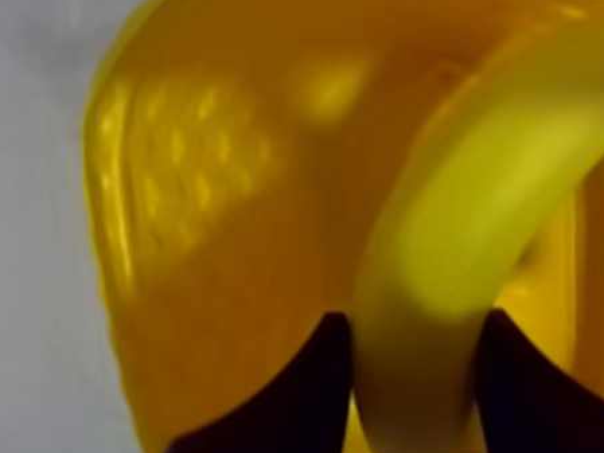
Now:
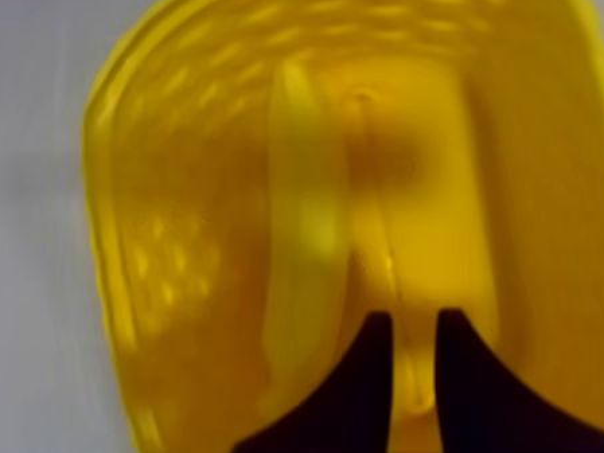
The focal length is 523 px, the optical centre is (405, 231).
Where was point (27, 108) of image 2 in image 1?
[36, 34]
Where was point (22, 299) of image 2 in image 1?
[27, 254]
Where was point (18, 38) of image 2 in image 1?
out of view
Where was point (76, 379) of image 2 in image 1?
[86, 349]
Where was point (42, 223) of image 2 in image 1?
[50, 173]
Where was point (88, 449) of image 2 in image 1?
[98, 421]
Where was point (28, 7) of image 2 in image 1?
out of view
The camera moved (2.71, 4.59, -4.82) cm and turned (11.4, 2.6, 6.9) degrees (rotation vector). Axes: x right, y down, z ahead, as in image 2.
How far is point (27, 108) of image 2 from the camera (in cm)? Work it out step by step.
In image 1: (36, 34)
Lens distortion: too large to triangulate
Depth by eye: about 29.2 cm
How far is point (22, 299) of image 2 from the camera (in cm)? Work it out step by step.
In image 1: (27, 254)
Lens distortion: too large to triangulate
Depth by eye: about 28.8 cm
